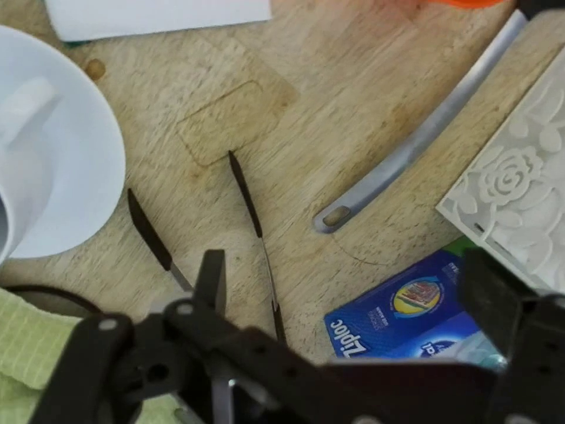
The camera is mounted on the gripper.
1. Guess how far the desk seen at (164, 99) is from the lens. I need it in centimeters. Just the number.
31.2
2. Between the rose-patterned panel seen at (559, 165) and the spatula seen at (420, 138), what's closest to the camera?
rose-patterned panel
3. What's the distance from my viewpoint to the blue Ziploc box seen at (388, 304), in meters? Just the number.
0.377
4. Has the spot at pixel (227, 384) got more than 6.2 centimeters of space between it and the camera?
Yes
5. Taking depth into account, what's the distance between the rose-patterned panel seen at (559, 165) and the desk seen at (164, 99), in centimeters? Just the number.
27.3
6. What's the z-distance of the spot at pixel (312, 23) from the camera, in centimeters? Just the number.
30.4
